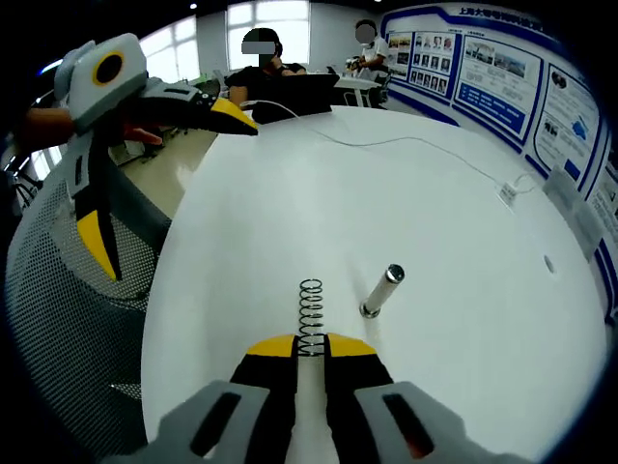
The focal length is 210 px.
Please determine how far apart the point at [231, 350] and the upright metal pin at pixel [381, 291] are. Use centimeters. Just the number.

11.5

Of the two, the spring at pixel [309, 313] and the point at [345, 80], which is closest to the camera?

spring at pixel [309, 313]

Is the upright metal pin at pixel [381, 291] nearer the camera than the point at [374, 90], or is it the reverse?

upright metal pin at pixel [381, 291]

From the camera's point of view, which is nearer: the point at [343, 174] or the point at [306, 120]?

point at [343, 174]

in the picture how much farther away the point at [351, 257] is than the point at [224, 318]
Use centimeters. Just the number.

4.2

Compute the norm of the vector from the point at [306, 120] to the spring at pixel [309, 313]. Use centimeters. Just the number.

46.5

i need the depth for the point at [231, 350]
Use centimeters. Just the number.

12.7

